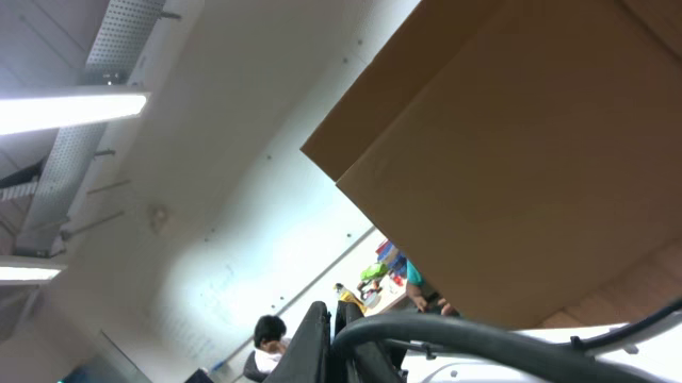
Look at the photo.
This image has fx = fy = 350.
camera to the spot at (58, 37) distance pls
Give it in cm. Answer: Around 233.6 cm.
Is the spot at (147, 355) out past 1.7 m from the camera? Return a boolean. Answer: True
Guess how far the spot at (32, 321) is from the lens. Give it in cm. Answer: Around 400.0 cm.
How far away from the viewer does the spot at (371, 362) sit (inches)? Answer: Around 2.5 in.
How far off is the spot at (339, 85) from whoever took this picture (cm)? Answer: Around 258.5 cm.
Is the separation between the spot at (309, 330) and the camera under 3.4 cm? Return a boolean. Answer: False
